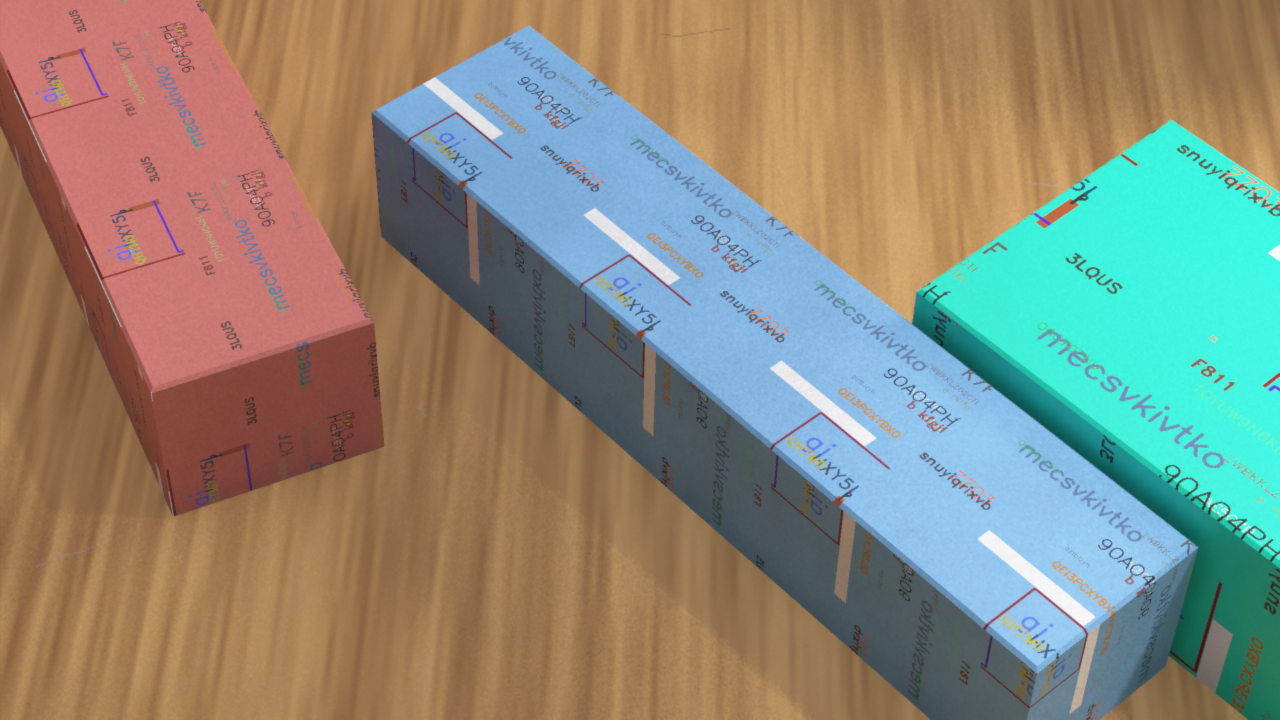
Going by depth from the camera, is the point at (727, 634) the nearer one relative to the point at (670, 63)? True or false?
true

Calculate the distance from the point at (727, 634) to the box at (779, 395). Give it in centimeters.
Straight-line distance, the point at (727, 634) to the box at (779, 395): 5.0 cm.

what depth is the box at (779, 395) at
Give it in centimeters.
The estimated depth of the box at (779, 395) from the camera is 52.6 cm.

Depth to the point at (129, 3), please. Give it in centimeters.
The point at (129, 3) is at a depth of 60.2 cm.

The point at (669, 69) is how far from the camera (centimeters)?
The camera is separated from the point at (669, 69) by 65.1 cm.

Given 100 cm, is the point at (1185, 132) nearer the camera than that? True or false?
true

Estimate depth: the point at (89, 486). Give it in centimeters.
The point at (89, 486) is at a depth of 55.9 cm.

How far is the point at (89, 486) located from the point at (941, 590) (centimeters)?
The point at (89, 486) and the point at (941, 590) sit about 18.4 cm from each other.

